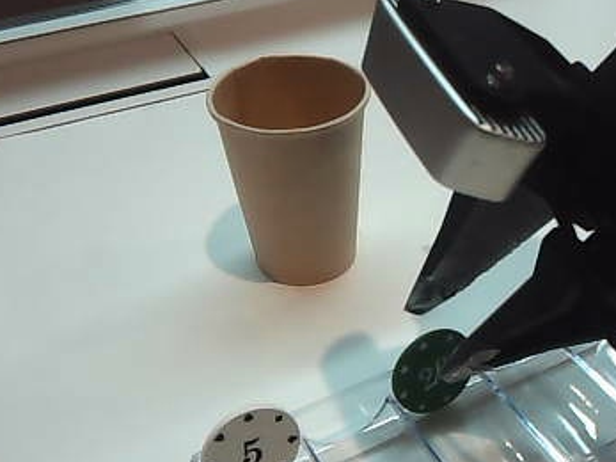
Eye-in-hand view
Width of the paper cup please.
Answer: approx. 5.9 cm
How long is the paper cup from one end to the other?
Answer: approx. 11.2 cm
